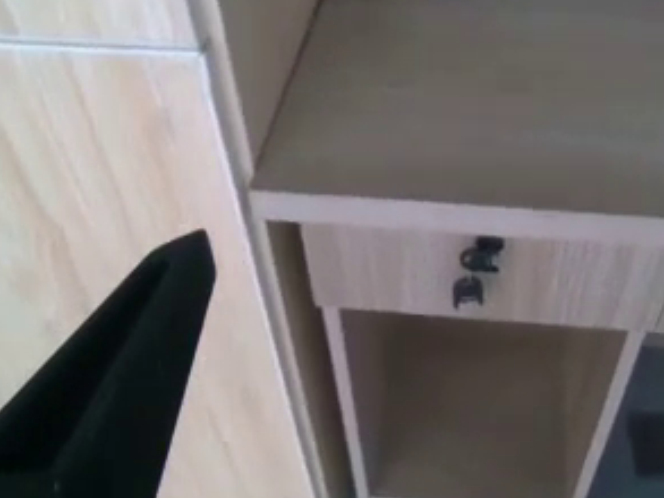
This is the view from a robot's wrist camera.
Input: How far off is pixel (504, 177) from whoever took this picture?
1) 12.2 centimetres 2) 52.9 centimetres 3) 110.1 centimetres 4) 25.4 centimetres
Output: 2) 52.9 centimetres
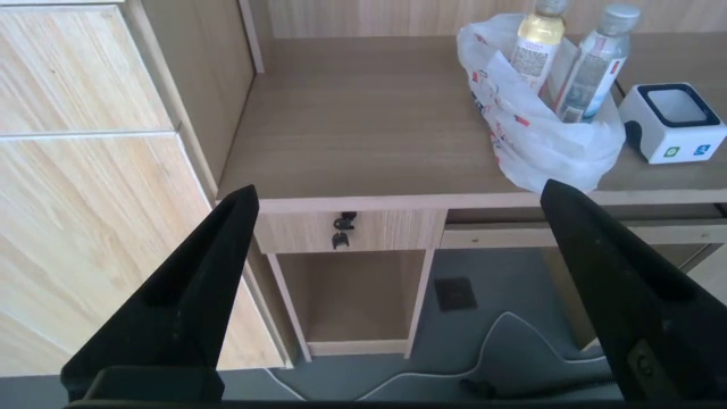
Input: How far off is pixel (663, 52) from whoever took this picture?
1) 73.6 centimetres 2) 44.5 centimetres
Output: 1) 73.6 centimetres
